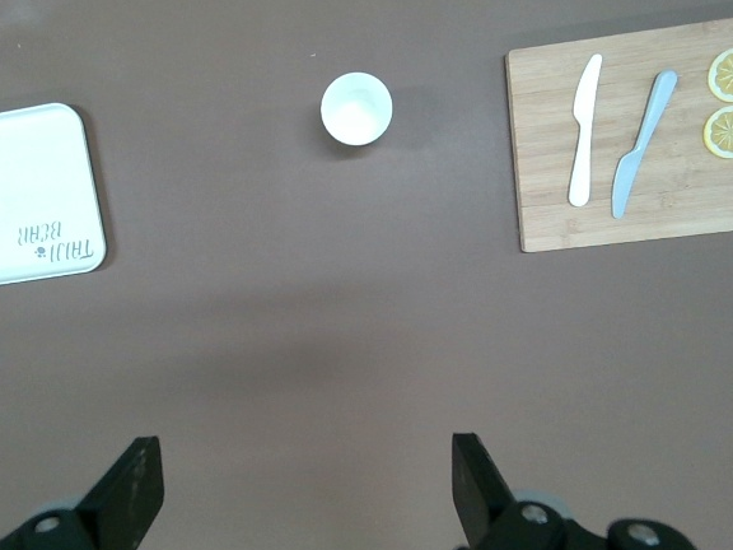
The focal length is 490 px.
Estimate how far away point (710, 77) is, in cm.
55.6
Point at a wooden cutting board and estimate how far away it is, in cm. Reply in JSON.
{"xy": [687, 191], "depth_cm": 57.1}
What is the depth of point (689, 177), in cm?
56.9
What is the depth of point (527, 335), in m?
0.62
